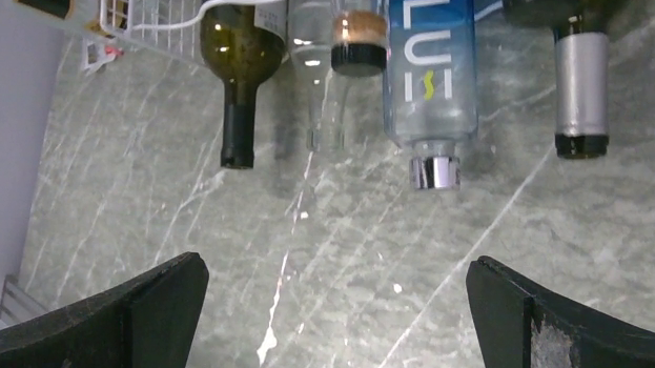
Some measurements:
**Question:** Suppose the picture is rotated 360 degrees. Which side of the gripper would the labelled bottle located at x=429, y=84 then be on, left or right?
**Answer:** right

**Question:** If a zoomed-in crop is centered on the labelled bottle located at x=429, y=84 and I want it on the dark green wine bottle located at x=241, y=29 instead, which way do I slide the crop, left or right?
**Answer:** left

